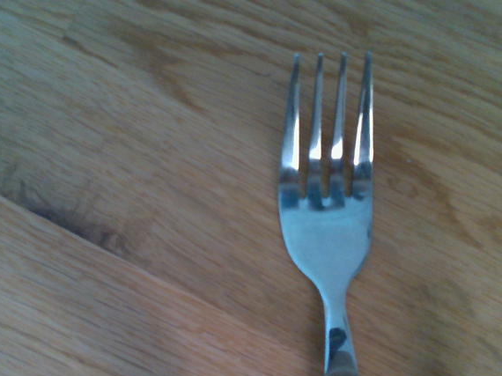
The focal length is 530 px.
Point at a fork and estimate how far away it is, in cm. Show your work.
Pixel: (327, 229)
Endpoints: (284, 236), (370, 238)
Size in the image = √((370 - 284)² + (238 - 236)²) = 86 px
Real size ≈ 2.5 cm
Distance from the camera = focal length · real size / size in the image = 530 · 2.5 / 86 = 15.4 cm
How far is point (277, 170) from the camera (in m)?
0.16
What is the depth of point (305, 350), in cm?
15.4
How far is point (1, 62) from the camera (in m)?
0.17
